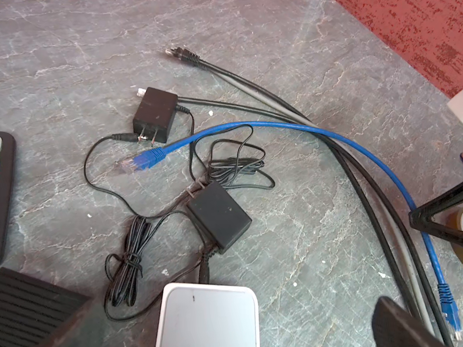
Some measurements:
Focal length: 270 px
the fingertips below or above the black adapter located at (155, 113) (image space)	below
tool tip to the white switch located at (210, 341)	111 mm
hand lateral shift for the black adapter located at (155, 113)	82 mm to the left
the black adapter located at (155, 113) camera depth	283 mm
